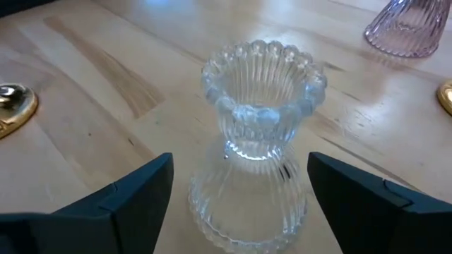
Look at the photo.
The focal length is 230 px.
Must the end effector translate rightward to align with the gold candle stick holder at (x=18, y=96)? no
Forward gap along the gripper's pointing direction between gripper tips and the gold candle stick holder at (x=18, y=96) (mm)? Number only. 84
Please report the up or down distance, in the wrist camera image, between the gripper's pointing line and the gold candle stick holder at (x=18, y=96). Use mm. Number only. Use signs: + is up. +13
